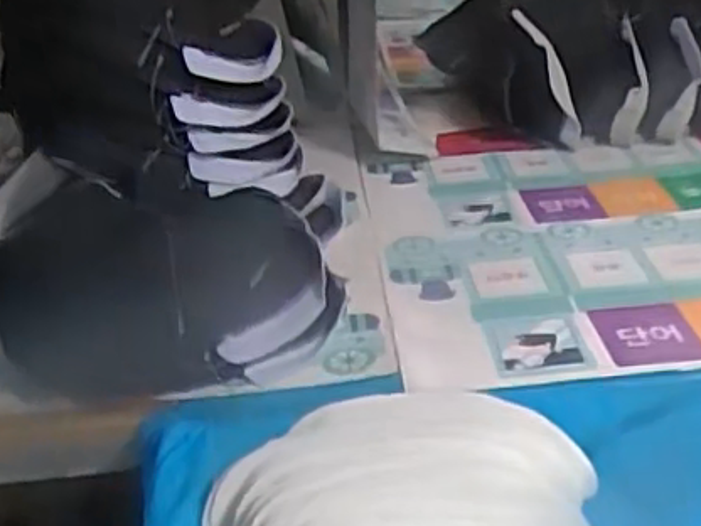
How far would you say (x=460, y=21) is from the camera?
47.10 inches

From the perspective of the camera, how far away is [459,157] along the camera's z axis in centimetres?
114.5

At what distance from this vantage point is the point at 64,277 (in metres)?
0.705

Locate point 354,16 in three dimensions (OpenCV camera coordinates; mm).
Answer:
(5, -275, 1111)

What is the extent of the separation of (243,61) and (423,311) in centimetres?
26.9

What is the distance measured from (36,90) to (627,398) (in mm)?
559

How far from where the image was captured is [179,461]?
2.214 ft

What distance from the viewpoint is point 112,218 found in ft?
2.274

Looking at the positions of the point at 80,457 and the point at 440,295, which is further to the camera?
the point at 440,295

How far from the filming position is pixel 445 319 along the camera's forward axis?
84.0 centimetres

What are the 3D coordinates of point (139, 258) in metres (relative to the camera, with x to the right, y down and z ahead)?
(-0.150, -0.003, 0.708)

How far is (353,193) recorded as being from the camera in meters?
1.060

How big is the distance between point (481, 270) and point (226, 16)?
0.318 metres

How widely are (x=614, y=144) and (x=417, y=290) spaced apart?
41.9cm

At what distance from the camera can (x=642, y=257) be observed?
0.905 m

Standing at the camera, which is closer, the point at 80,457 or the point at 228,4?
the point at 80,457

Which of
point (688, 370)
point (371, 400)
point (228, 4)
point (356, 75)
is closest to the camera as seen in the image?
point (371, 400)

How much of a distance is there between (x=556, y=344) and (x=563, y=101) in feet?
1.462

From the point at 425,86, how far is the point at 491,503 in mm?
845

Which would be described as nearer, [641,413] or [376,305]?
[641,413]

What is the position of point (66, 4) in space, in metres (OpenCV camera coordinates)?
(-0.229, -0.209, 0.806)

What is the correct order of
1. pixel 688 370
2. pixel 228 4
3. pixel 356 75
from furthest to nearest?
pixel 356 75 → pixel 228 4 → pixel 688 370

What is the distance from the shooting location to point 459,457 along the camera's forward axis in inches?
23.57
